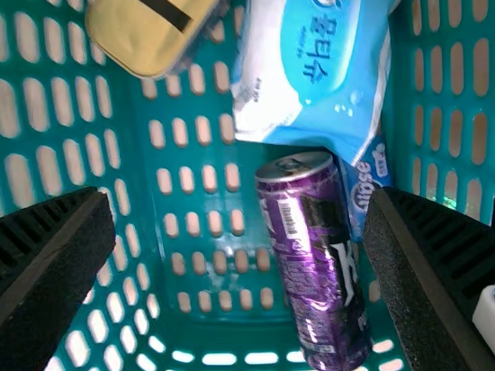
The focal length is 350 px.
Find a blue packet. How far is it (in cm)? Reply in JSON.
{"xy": [366, 180], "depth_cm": 24.2}
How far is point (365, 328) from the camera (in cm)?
24.6
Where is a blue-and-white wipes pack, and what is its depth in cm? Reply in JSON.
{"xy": [322, 46], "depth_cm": 19.9}
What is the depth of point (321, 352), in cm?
24.3
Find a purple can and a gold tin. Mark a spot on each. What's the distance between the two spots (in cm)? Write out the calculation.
Purple can: at (313, 262), depth ≈ 22.3 cm
Gold tin: at (164, 10), depth ≈ 19.2 cm
Difference in the image plane ≈ 17.0 cm
Depth difference = 22.3 − 19.2 = 3.1 cm
Distance = √(difference in the image plane² + depth difference²) = √(17.0² + 3.1²) = 17.3 cm
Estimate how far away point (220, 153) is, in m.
0.262
